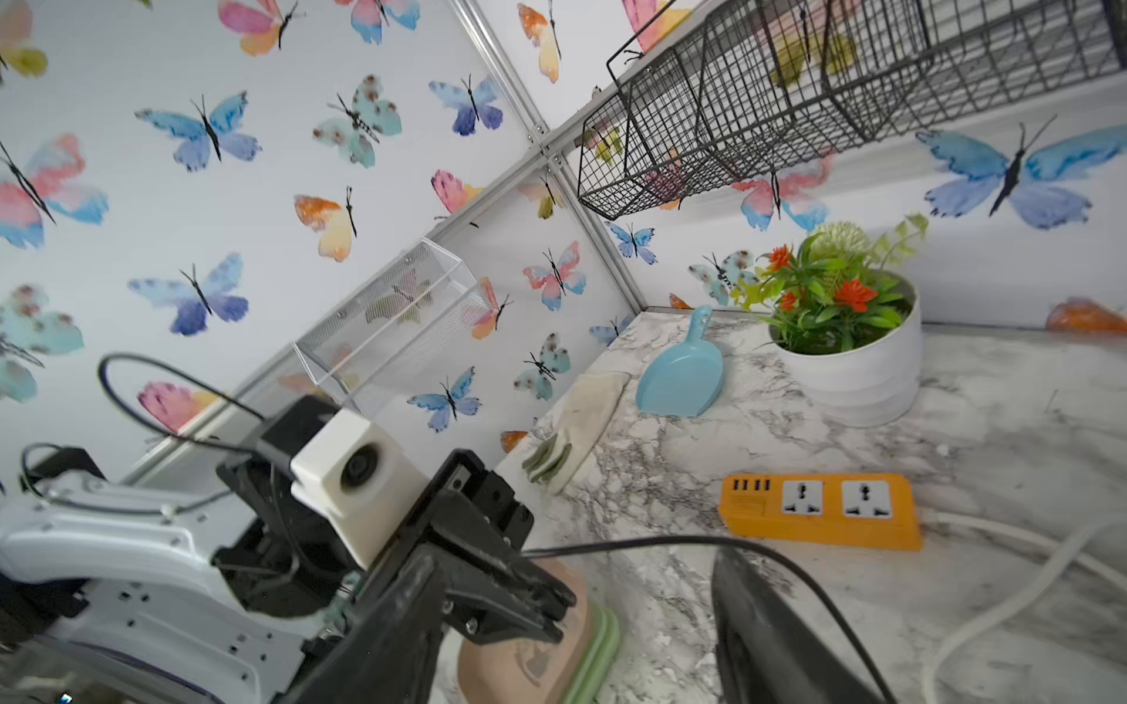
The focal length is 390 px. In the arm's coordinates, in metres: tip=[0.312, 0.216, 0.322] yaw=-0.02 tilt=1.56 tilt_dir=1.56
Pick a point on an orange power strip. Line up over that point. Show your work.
Orange power strip: pixel (835, 509)
Spot straight below the gripper: below the picture
Gap right in the picture ≈ 0.098 m
Gap up in the picture ≈ 0.186 m
Picture right, in the arm's axes = (cos(yaw), sin(yaw)) = (cos(-0.02), sin(-0.02)) = (1.000, -0.020)
Picture up, in the arm's axes = (-sin(yaw), cos(yaw)) = (0.020, 1.000)
Move = gap right × picture right + gap up × picture up = 0.098 × (1.000, -0.020) + 0.186 × (0.020, 1.000) = (0.102, 0.184) m
Target = tip + move = (0.312, 0.216) + (0.102, 0.184) = (0.414, 0.400) m
Distance to move = √(0.102² + 0.184²) = 0.210 m
Lined up to begin with (within 0.02 m)? 0.210 ≥ 0.02, so no
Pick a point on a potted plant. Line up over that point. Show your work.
Potted plant: pixel (847, 333)
Spot straight below the gripper: below the picture
Gap right in the picture ≈ 0.182 m
Gap up in the picture ≈ 0.272 m
Picture right, in the arm's axes = (cos(yaw), sin(yaw)) = (cos(-0.02), sin(-0.02)) = (1.000, -0.020)
Picture up, in the arm's axes = (-sin(yaw), cos(yaw)) = (0.020, 1.000)
Move = gap right × picture right + gap up × picture up = 0.182 × (1.000, -0.020) + 0.272 × (0.020, 1.000) = (0.187, 0.268) m
Target = tip + move = (0.312, 0.216) + (0.187, 0.268) = (0.499, 0.484) m
Distance to move = √(0.187² + 0.268²) = 0.327 m
Lined up to begin with (within 0.02 m)? 0.327 ≥ 0.02, so no
